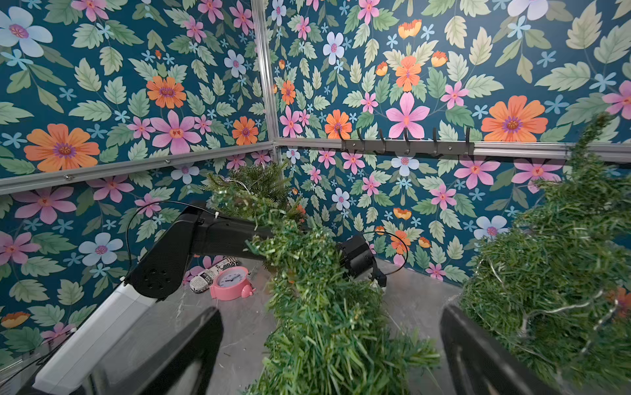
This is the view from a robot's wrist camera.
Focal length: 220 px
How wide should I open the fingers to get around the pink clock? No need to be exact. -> Approx. 12 centimeters.
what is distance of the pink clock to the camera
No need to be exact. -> Approx. 68 centimeters.
